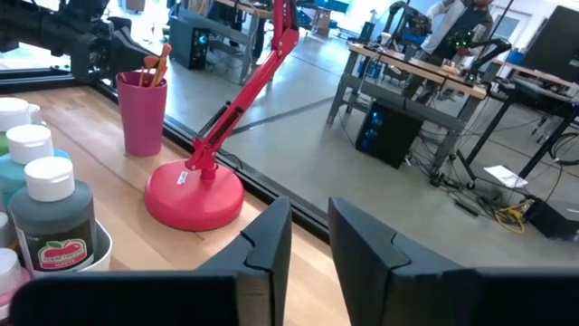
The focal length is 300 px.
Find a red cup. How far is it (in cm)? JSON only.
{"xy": [141, 100], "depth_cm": 45.8}
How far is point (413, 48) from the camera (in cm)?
271.2
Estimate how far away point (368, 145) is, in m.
2.69
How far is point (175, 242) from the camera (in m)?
0.39
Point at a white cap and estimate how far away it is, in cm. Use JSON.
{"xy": [49, 173], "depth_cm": 20.3}
